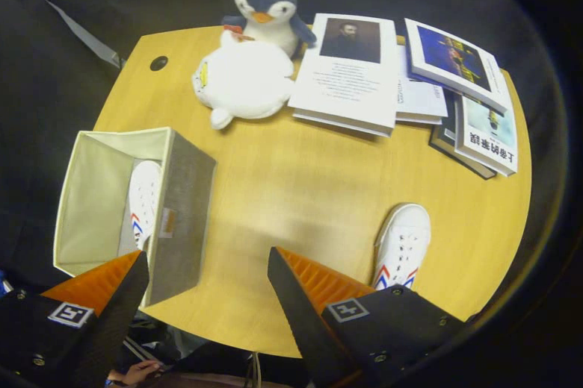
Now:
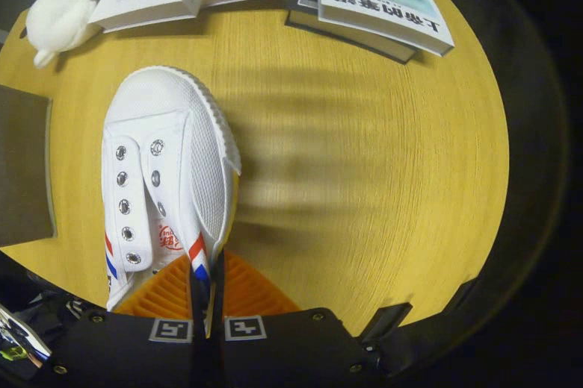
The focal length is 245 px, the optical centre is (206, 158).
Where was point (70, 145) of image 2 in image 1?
[242, 213]
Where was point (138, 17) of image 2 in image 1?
[341, 120]
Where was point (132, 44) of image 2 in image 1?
[312, 132]
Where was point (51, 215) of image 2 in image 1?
[200, 272]
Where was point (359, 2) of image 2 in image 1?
[481, 142]
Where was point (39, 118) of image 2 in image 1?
[208, 178]
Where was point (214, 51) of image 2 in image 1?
[382, 161]
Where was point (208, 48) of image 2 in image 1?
[377, 156]
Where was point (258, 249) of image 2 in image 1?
hidden
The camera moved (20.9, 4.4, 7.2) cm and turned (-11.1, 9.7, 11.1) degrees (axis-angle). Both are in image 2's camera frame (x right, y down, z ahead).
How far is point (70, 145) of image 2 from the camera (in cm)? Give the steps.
Match in image 1: (242, 213)
Lens distortion: too large to triangulate
Depth by eye: about 33.4 cm
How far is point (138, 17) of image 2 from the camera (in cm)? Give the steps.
Match in image 1: (341, 120)
Lens distortion: too large to triangulate
Depth by eye: about 24.2 cm
